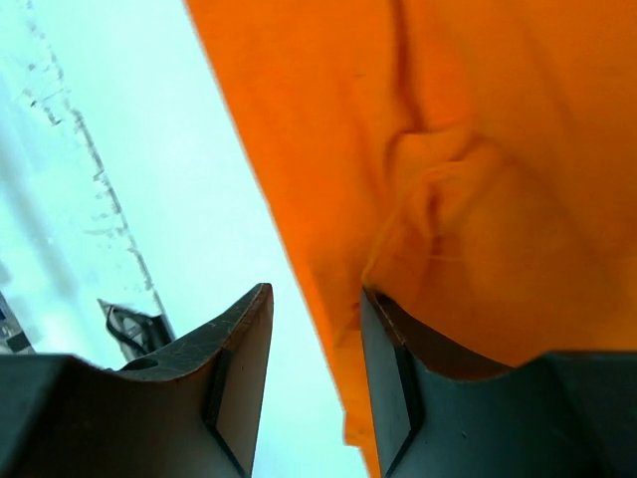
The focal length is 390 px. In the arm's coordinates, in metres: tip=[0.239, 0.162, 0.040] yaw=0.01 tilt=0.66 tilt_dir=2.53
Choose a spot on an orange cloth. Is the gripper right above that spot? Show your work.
Orange cloth: pixel (441, 146)
Going straight down, the gripper lands at: (352, 257)
Offset right in the picture ≈ 0.034 m
Offset up in the picture ≈ 0.056 m
Picture right, in the arm's axes = (cos(yaw), sin(yaw)) = (cos(0.01), sin(0.01)) = (1.000, 0.010)
Picture up, in the arm's axes = (-sin(yaw), cos(yaw)) = (-0.010, 1.000)
Move = offset right × picture right + offset up × picture up = 0.034 × (1.000, 0.010) + 0.056 × (-0.010, 1.000) = (0.033, 0.056) m
Target = tip + move = (0.239, 0.162) + (0.033, 0.056) = (0.272, 0.218) m
Length of the move = √(0.033² + 0.056²) = 0.065 m
Lined up (within 0.02 m)? 0.065 ≥ 0.02, so no
